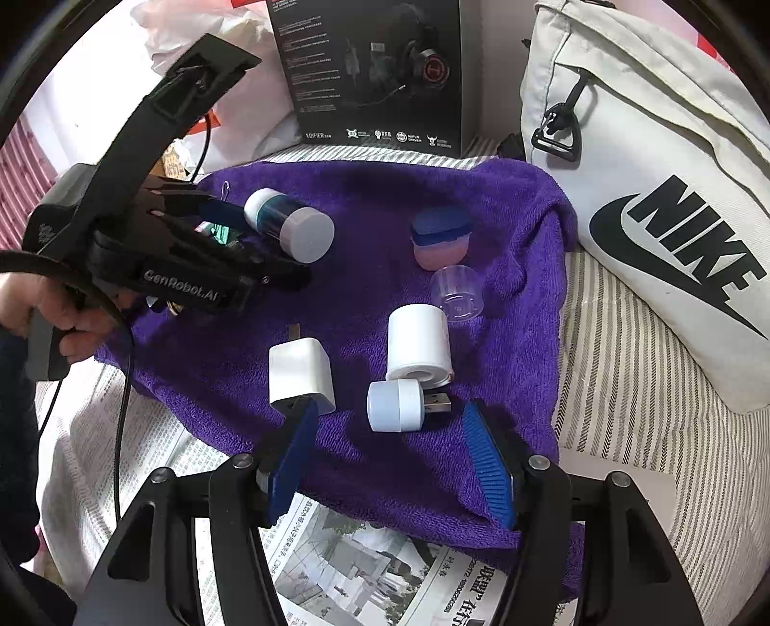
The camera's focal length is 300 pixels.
A horizontal scan of the image sees the blue-lidded pink jar before the white charger cube at (x=301, y=378). At which edge, right or left, does the scan finish?

left

Looking through the back of a transparency of this image, is the white charger cube at (x=301, y=378) on the left or right of the white roll?

right

With a dark bar growing down from the image's top, would the white USB light stay uncovered longer than the blue-lidded pink jar?

yes

